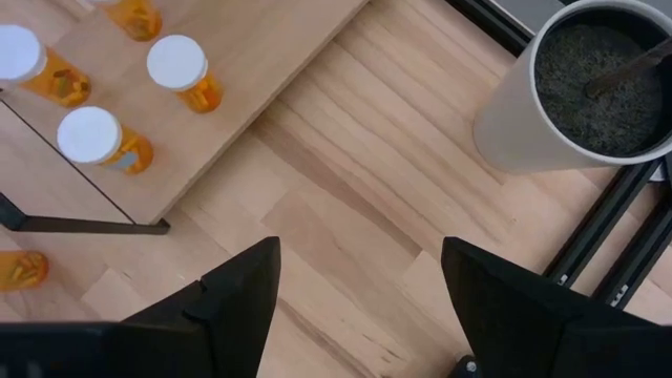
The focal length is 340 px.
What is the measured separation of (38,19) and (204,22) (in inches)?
8.30

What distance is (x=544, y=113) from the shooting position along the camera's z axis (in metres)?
0.25

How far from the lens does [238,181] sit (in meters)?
0.37

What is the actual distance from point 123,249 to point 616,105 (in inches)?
18.74

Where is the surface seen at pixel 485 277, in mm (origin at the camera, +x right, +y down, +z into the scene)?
(36, 21, 81)

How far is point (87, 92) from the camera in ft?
1.09

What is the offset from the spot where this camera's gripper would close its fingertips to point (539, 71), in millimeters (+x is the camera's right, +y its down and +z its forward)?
(155, -114, 164)

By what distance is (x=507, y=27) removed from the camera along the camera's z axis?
0.39 m

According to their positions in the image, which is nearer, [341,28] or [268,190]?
[268,190]

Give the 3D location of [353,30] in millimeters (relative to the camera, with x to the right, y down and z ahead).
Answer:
(23, -188, 401)

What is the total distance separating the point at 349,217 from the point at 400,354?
0.15 metres

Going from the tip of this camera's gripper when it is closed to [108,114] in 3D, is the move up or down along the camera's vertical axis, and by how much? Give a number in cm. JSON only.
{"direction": "up", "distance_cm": 7.8}

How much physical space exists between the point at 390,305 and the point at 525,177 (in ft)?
0.69

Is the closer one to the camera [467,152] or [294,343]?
[294,343]

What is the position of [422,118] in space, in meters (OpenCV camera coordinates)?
(0.102, -0.083, 0.390)

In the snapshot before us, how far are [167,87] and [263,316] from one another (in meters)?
0.24

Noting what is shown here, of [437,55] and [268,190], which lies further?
[437,55]

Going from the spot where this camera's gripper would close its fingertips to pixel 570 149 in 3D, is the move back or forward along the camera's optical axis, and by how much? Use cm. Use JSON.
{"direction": "forward", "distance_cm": 14.0}

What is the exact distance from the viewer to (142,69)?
34.0 cm

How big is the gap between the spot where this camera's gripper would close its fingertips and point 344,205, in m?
0.26

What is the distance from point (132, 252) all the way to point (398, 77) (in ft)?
1.15

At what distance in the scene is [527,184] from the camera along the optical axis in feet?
1.26

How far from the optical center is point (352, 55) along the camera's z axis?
0.40 meters

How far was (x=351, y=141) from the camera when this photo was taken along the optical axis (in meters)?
0.38

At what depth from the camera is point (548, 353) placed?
0.204 feet
